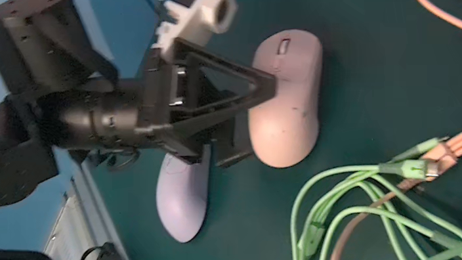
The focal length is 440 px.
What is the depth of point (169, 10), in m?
0.325
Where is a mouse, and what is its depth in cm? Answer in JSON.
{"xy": [283, 121], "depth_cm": 35.7}
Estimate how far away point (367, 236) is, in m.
0.312
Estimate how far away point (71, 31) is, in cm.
32.0
